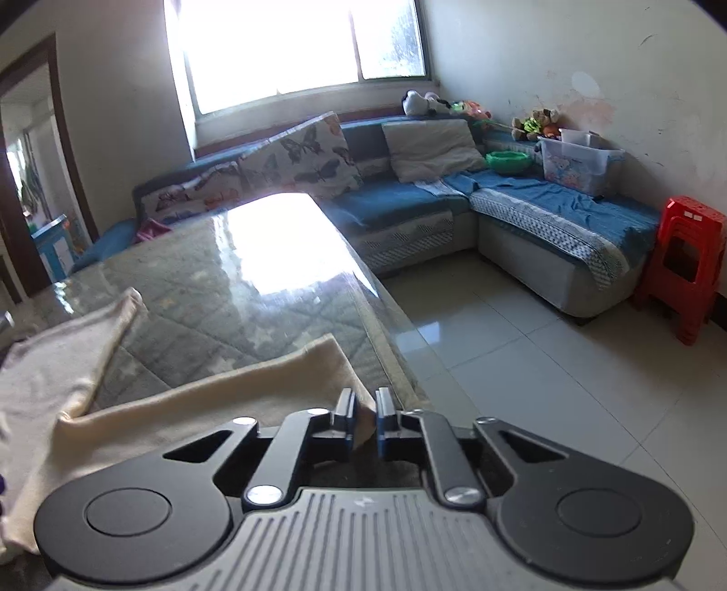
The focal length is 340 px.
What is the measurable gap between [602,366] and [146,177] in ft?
8.152

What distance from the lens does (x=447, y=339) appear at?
4.012ft

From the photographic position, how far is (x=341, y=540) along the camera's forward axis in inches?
1.83

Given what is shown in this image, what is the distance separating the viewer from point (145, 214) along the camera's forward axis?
1546 millimetres

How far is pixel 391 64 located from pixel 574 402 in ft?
9.533

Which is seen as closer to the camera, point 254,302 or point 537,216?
point 254,302

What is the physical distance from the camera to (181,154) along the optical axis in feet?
5.416

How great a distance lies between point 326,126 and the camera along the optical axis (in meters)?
1.687

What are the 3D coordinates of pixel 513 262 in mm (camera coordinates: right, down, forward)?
(670, -233, 1393)

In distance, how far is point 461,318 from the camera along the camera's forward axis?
130.9cm

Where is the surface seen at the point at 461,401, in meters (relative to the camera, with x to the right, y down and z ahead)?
(0.056, 0.049, 0.183)

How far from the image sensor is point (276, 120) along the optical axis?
7.375 feet

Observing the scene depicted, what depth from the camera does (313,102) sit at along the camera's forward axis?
7.430 ft

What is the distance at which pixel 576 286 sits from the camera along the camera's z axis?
1.067m

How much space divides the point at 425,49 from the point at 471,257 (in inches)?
85.80

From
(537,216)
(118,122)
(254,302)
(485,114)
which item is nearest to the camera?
(254,302)

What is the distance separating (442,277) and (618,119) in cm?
131.3

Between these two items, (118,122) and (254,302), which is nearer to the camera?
(254,302)

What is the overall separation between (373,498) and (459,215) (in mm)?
1621

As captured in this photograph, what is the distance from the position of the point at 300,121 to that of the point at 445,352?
1.970 meters

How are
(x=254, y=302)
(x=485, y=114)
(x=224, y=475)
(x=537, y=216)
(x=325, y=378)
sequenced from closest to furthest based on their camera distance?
(x=224, y=475)
(x=325, y=378)
(x=254, y=302)
(x=537, y=216)
(x=485, y=114)

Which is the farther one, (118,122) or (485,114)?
(485,114)

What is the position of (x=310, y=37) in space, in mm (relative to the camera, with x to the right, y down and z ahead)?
(-440, -2271, 2039)
